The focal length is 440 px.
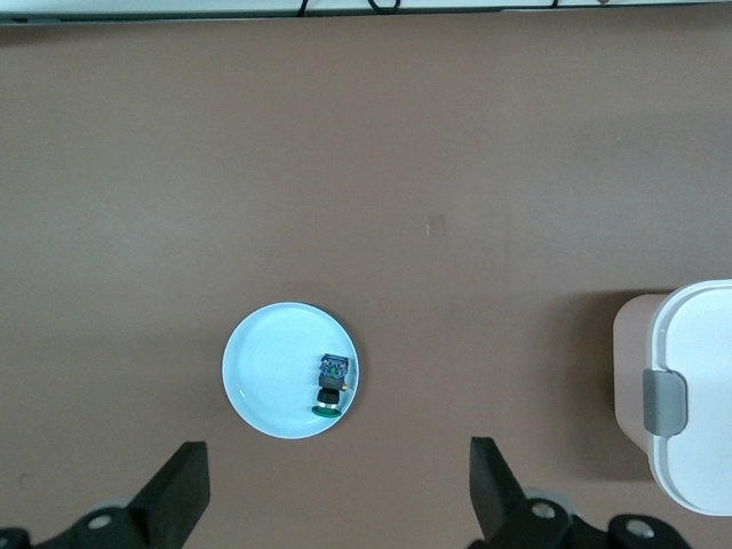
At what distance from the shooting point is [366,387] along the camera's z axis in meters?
0.606

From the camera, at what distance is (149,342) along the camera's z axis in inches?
24.34

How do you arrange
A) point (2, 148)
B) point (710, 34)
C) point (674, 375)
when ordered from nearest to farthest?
point (674, 375)
point (710, 34)
point (2, 148)

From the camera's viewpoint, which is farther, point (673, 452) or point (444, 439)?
point (444, 439)

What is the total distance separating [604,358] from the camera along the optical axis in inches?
23.26

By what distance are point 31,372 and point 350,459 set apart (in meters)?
0.472

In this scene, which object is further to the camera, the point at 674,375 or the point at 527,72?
the point at 527,72

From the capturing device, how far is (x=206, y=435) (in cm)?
61.8

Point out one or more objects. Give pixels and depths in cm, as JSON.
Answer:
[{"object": "light blue plate", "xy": [267, 363], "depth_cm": 61.0}]

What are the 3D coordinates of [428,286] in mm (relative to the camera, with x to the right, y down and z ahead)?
(79, 10, 598)

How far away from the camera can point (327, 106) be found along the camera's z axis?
597 millimetres

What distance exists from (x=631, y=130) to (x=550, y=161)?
0.113 meters

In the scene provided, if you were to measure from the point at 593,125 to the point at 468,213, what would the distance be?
0.659ft

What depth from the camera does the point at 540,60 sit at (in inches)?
22.96

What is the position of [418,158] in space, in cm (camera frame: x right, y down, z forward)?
(6.5, -16.2, 59.4)

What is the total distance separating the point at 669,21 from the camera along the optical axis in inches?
22.62

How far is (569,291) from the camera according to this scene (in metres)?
0.590

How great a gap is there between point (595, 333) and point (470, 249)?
7.91 inches
